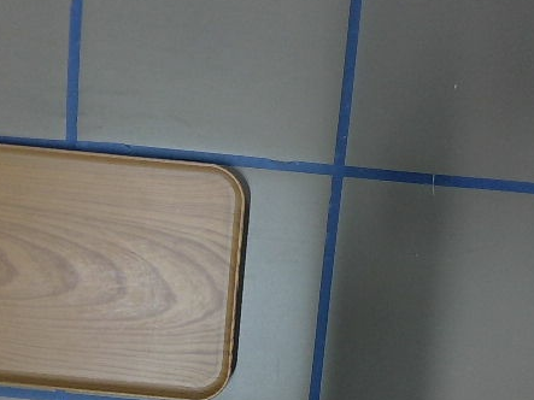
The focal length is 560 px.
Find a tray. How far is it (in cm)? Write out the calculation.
Location: (81, 271)
Edges: (62, 387), (83, 153)
Apparent size = √((83 - 62)² + (387 - 153)²) = 235 px
True size ≈ 22.3 cm
Distance from the camera = focal length × true size / apparent size = 560 × 22.3 / 235 = 53.1 cm
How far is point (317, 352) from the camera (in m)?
0.53
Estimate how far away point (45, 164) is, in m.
0.50
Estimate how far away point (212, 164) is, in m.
0.50
